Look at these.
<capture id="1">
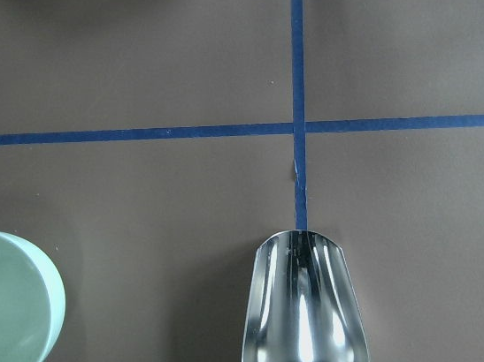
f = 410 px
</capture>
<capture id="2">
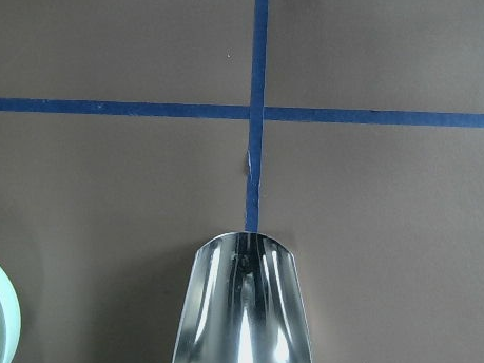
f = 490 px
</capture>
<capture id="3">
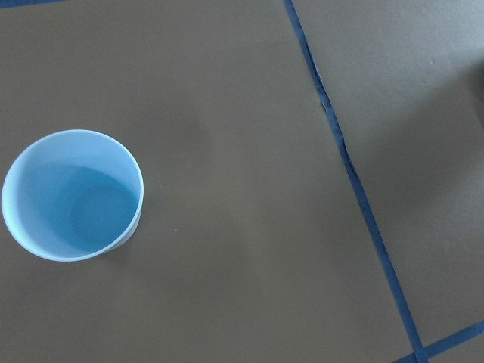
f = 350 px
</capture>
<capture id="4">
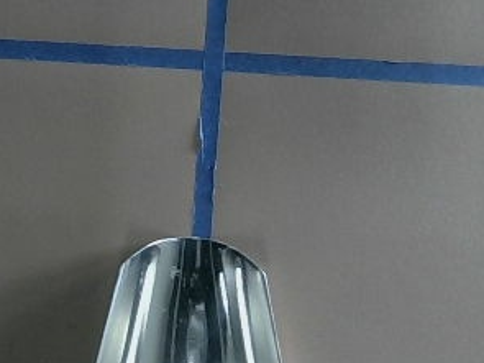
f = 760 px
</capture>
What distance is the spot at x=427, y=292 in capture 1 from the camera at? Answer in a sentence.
The spot at x=427, y=292 in capture 1 has a depth from the camera of 34.1cm.
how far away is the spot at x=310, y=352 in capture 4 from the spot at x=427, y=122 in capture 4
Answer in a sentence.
The straight-line distance between the spot at x=427, y=122 in capture 4 and the spot at x=310, y=352 in capture 4 is 13.0cm.
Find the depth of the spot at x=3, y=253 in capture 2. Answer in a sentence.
The distance between the lens and the spot at x=3, y=253 in capture 2 is 38.1cm.
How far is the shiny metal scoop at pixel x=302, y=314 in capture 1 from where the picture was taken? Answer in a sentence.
The shiny metal scoop at pixel x=302, y=314 in capture 1 appears at a camera distance of 33.0cm.
